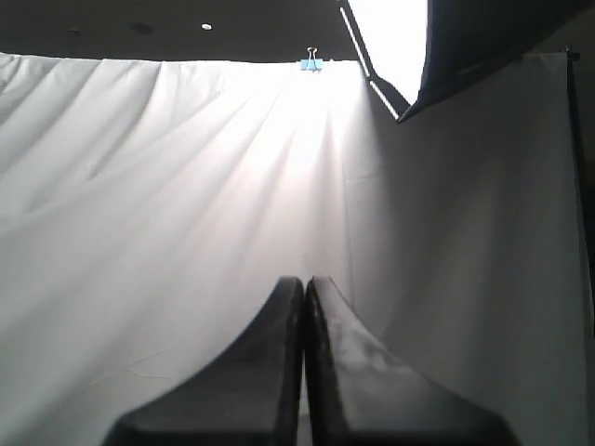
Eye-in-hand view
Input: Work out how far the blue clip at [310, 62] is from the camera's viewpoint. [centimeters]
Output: The camera is 104.3 cm from the blue clip at [310, 62].
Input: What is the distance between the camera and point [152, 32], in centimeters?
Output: 301.2 cm or so.
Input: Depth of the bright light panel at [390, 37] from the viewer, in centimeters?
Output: Looks like 75.4 cm.
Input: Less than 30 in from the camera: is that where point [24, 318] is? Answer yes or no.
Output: No
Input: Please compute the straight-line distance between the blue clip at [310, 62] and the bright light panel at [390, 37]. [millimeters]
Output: I get 319 mm.
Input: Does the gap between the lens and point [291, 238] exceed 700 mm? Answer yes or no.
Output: Yes
